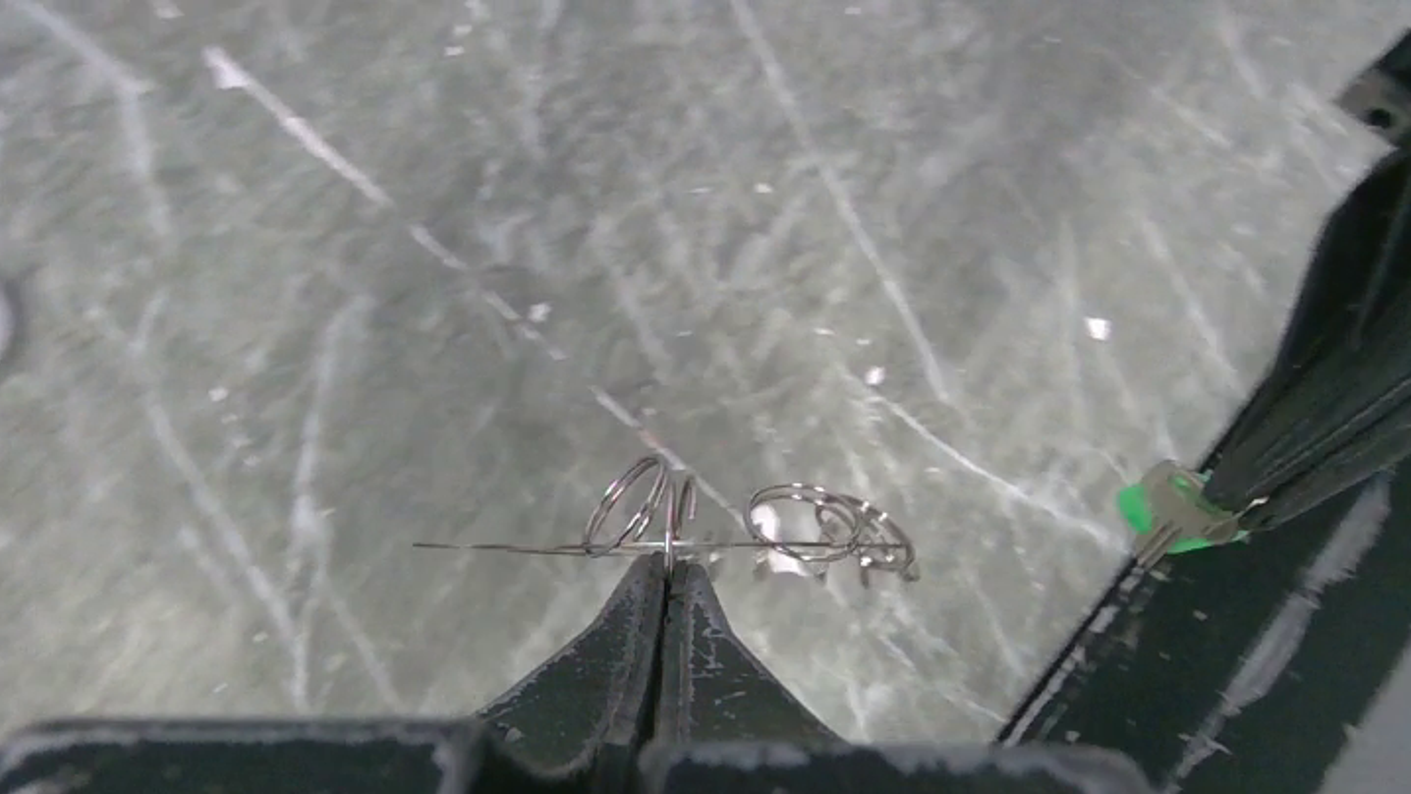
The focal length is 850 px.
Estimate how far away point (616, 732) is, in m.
0.08
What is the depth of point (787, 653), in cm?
33.8
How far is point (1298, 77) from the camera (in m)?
0.41
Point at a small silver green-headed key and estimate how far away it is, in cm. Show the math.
Pixel: (1178, 521)
Edges: (1162, 463), (1191, 549)
Apparent span = √((1191 − 1162)² + (549 − 463)²) = 91 px
True span ≈ 2.2 cm
Distance = focal length × true span / apparent span = 850 × 2.2 / 91 = 20.5 cm
